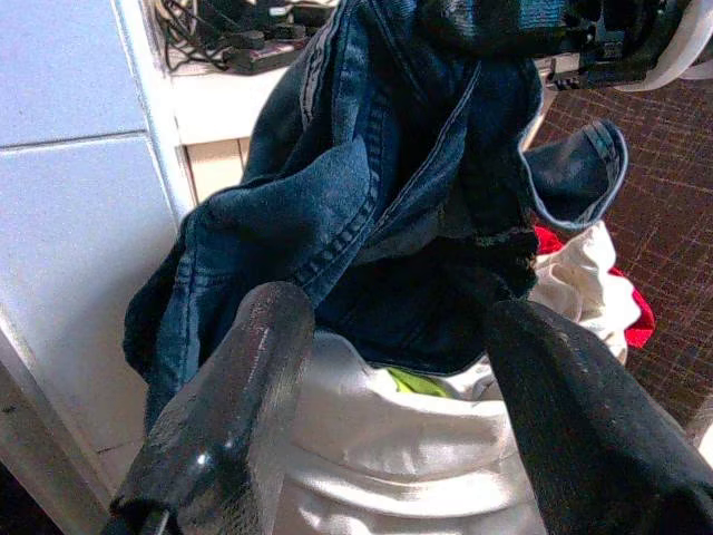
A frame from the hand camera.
What's the distance from my viewpoint to point (x=426, y=346)? In inches, please.
Maybe 12.5 inches.
What is the depth value of point (x=91, y=183)? In inches, please.
About 10.9 inches from the camera.
Find the distance between point (x=513, y=81) and point (x=425, y=383). In inches, please.
It comes to 7.7 inches.
Find which of point (x=513, y=81) and point (x=2, y=99) lies farther from the camera.
Point (x=2, y=99), it's more distant.
Point (x=425, y=383) is further than point (x=652, y=31) by how much? In inches, please.
Point (x=425, y=383) is 5.1 inches farther back.
How far into the scene is point (x=401, y=245), counting from the camera? In inches, please.
Point (x=401, y=245) sits about 11.0 inches away.
Distance between point (x=401, y=245) and point (x=91, y=183) please
In inches, please.
roughly 7.6 inches
